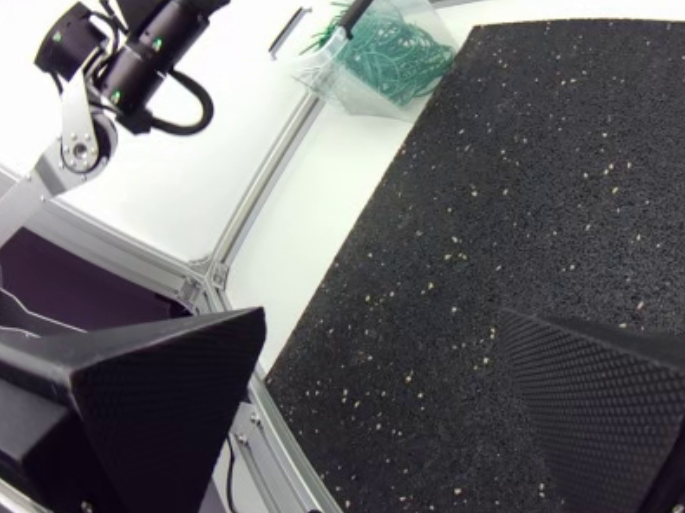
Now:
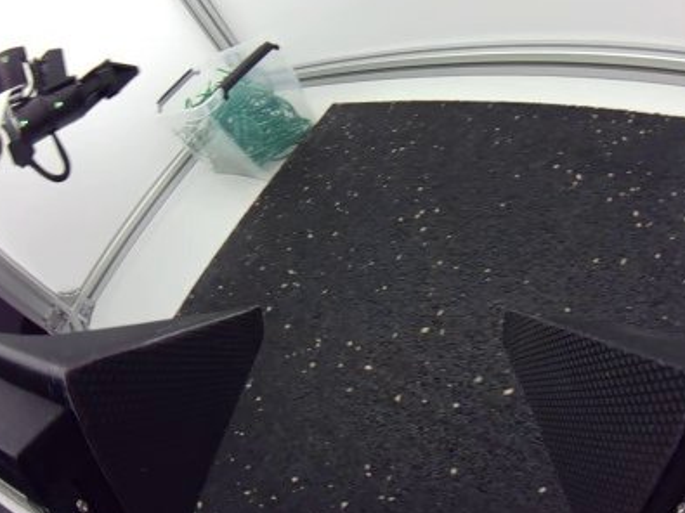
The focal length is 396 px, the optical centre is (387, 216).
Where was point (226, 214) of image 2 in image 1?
[368, 161]
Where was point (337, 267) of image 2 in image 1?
[511, 236]
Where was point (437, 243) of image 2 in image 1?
[634, 210]
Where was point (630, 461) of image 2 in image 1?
on the gripper
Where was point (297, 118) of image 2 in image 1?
[435, 46]
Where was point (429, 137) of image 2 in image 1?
[603, 66]
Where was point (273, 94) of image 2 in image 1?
[403, 22]
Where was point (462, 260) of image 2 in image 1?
[665, 236]
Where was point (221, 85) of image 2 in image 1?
[340, 23]
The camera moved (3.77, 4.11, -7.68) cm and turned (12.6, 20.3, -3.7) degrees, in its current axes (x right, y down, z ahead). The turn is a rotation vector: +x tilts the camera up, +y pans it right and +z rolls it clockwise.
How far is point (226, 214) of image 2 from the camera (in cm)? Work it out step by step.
Match in image 1: (368, 161)
Lens distortion: too large to triangulate
Depth ≈ 61.0 cm
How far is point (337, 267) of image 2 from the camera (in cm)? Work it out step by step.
Match in image 1: (511, 236)
Lens distortion: small
With the camera's turn undone = (511, 236) rotated by (-12.6, -20.3, 3.7) degrees = (364, 327)
Shift in y = 327 − 267 = 60 px
Pixels from centre = 327 − 216 = 111 px
Depth = (focal length × move down − pixels from centre × move ahead) ÷ shift = (396 × 4.11 − 111 × (-7.68)) ÷ 60 = (1627.56 − (-852.48)) ÷ 60 = 2480.04 ÷ 60 = 41.3 cm
